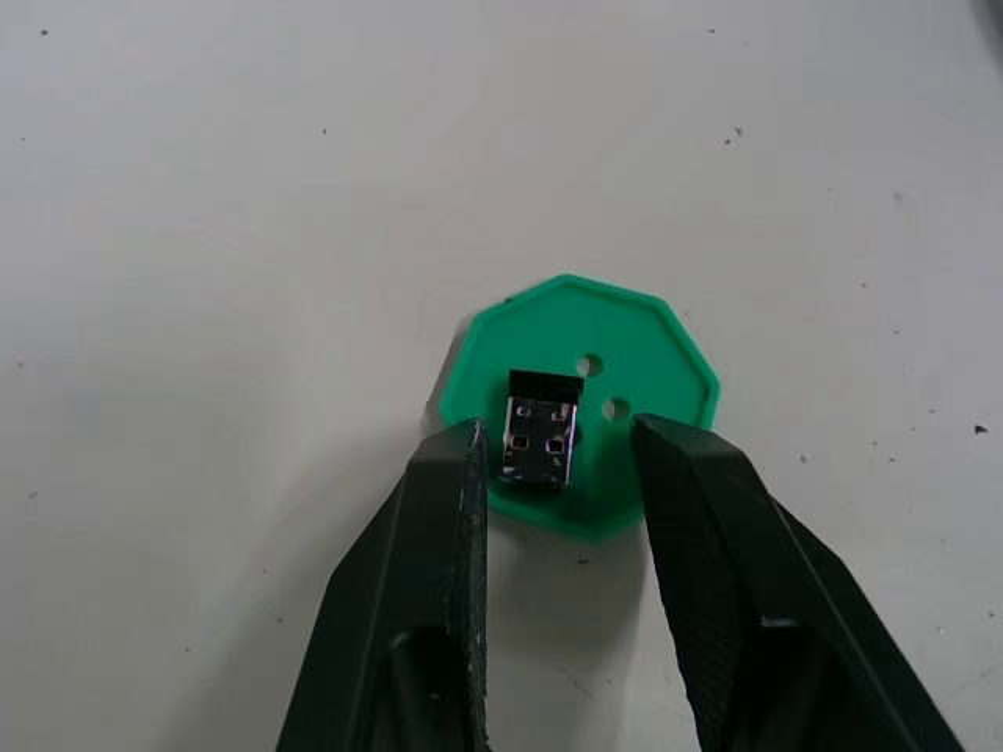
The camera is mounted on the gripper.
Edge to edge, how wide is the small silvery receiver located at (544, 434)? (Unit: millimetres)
11 millimetres
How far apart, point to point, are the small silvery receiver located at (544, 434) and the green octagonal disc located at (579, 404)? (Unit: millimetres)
9 millimetres
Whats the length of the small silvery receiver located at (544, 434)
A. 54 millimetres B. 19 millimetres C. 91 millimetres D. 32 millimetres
B. 19 millimetres
